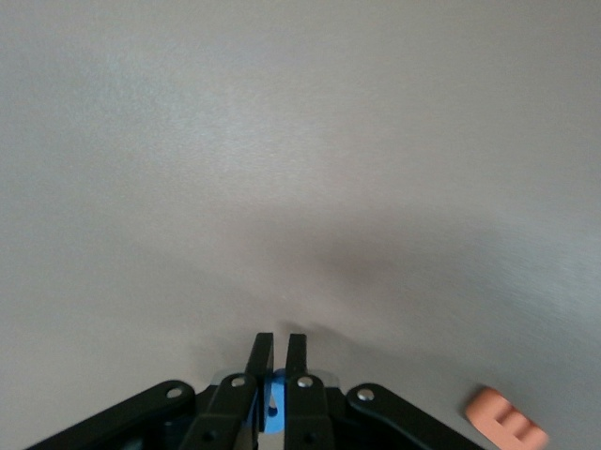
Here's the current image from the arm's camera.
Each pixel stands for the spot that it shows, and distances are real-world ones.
I'm wondering how far pixel 132,254 is from pixel 581,286. A rough figure will do.
=> 22cm
What's the as-the-crow-flies distance from pixel 377,104 to pixel 455,335? A rough figure will do.
=> 12cm
how about pixel 169,111, is it farther than 30cm from the camera
Write 1 for yes and 0 for no.
=> 0
From pixel 223,22, how far is pixel 169,111? A rough figure will do.
=> 5cm
Along the viewing direction, how far away is pixel 455,335? A rough figure will do.
=> 18cm
